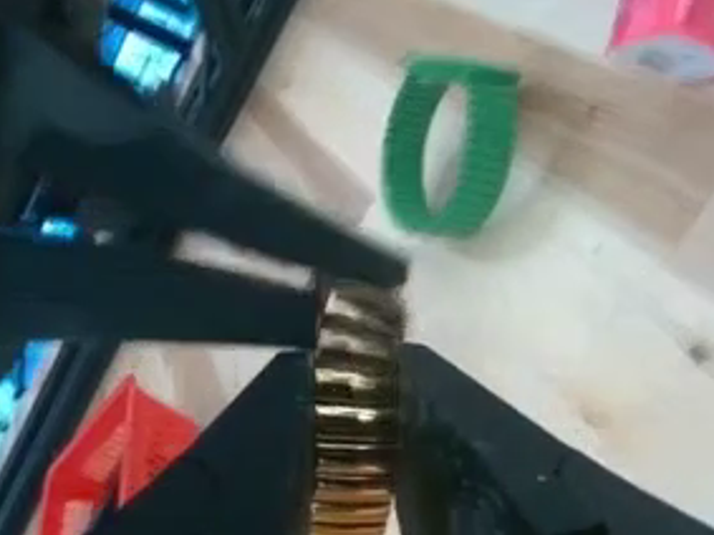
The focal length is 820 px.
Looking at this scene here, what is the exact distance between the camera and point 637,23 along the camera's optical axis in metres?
0.224

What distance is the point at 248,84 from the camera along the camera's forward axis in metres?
0.540

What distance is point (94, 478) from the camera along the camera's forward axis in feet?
1.425

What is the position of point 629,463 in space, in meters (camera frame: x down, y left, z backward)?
(0.050, -0.068, -0.216)

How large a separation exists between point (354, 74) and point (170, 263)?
1.083 ft

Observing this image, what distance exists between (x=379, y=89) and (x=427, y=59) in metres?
0.113

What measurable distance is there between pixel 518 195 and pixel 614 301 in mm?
61

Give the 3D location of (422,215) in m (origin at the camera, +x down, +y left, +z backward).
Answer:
(-0.020, -0.024, -0.311)

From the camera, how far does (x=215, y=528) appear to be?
6.0 centimetres

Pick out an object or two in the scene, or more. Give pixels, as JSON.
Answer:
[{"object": "band", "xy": [357, 309]}]

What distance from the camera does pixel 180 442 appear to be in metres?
0.379

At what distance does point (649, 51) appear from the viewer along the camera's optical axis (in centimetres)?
22.9

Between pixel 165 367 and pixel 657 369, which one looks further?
pixel 165 367

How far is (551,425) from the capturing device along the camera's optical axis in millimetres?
240

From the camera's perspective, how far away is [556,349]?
24.8 cm

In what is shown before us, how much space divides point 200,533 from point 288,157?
0.404 metres

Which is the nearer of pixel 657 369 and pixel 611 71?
pixel 657 369

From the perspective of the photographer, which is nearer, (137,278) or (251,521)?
(251,521)
